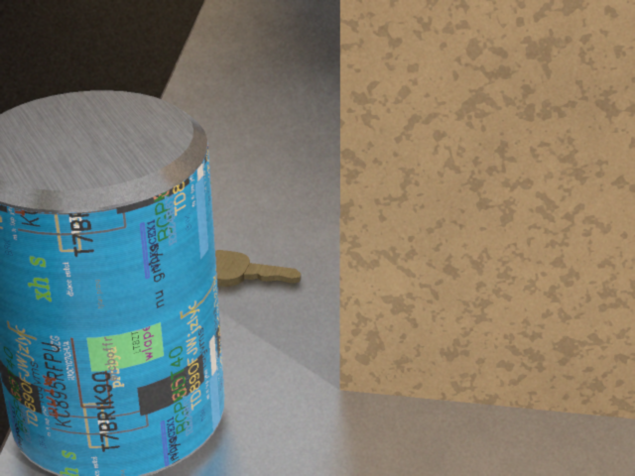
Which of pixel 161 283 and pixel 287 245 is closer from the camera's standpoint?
pixel 161 283

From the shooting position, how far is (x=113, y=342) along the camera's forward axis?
1.147 ft

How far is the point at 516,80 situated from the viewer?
1.145ft

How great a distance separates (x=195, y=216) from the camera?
0.35m

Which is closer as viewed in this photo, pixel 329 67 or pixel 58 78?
pixel 329 67

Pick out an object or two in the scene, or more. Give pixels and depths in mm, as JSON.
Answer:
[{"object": "can", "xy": [107, 284], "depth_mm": 339}]

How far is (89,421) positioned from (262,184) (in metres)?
0.21

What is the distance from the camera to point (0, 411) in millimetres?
1768

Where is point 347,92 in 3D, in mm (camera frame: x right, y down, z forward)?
(9, -45, 360)

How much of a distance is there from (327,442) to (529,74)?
142 millimetres

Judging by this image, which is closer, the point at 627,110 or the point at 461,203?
the point at 627,110

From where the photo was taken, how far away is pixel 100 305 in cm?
34.2

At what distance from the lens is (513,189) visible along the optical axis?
1.209ft

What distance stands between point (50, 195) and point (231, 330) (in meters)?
0.14

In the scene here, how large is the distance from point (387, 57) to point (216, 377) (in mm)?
122

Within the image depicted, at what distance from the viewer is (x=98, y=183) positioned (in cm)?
32.8

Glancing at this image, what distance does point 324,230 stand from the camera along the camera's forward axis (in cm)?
51.6

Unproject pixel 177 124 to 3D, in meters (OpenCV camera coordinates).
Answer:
(-0.043, -0.035, 0.360)
